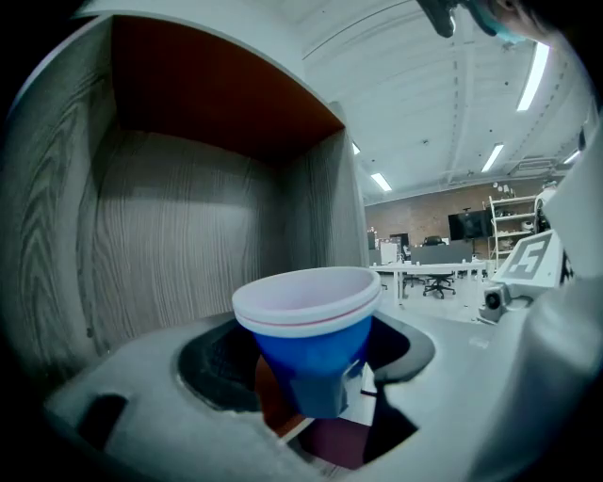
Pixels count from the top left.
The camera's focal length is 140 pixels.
If I'm looking through this camera, how far away is the spot at (319,256) (mm)?
Approximately 185 mm
How far does the camera sit from the spot at (345,202) (mm)?
Approximately 159 mm
Which of the spot at (357,204) or the spot at (388,131) is the shorter distance from the camera?
The spot at (357,204)
Find which of the spot at (416,216) and the spot at (242,154) lies farther from the camera.
The spot at (416,216)
I need to know: is the spot at (307,256) over 280 mm from the camera? (yes/no)
No
